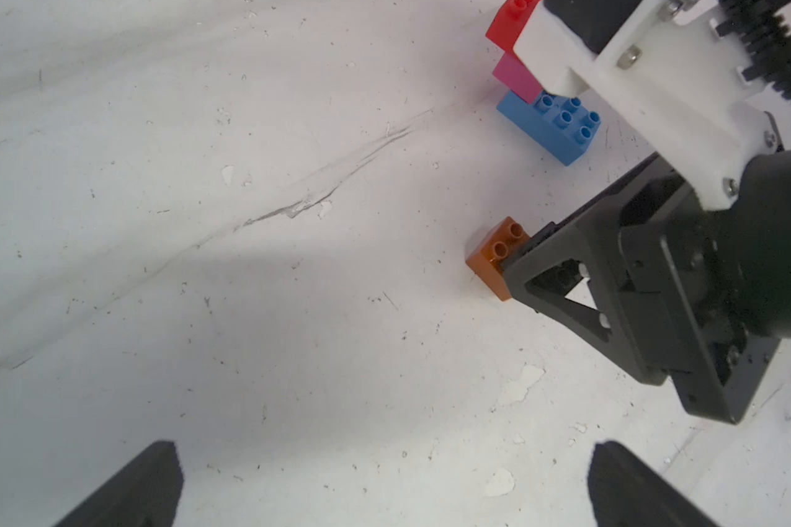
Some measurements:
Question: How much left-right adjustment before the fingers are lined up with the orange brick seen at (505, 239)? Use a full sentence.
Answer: Taken left-right from the claw, the orange brick seen at (505, 239) is located 6.8 cm to the right.

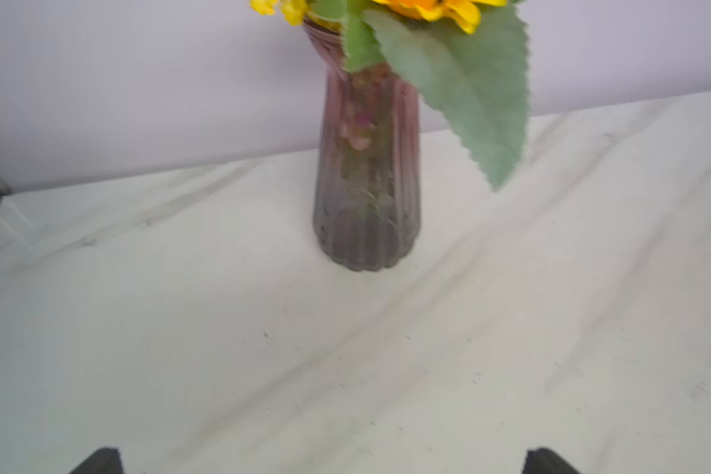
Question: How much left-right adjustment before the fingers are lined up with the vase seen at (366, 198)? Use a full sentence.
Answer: Taken left-right from the claw, the vase is located 3.1 cm to the right.

